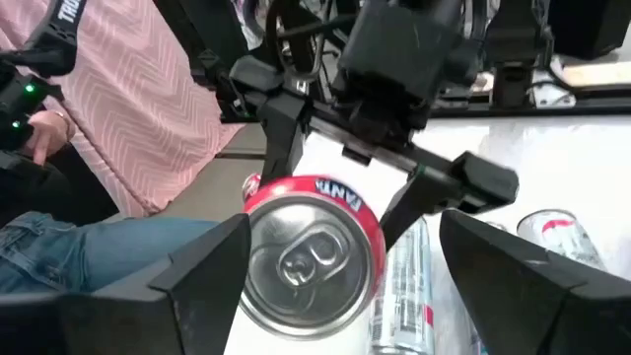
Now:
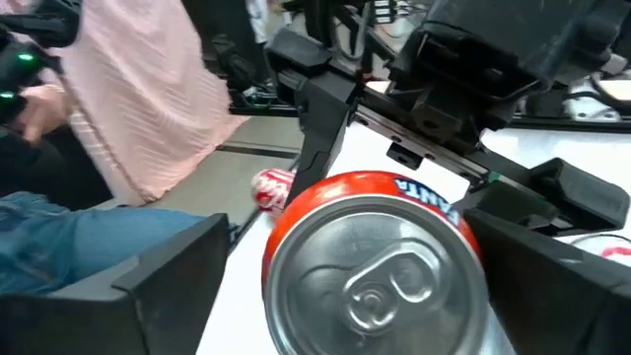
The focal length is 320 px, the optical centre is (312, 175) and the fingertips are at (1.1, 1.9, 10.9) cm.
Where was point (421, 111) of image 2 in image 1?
[356, 121]
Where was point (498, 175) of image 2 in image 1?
[424, 167]
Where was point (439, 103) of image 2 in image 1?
[369, 114]
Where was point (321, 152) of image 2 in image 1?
[280, 159]
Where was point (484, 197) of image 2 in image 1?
[410, 186]
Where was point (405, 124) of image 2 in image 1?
[350, 131]
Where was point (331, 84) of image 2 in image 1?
[285, 103]
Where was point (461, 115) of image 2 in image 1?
[387, 123]
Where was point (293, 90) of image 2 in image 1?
[256, 108]
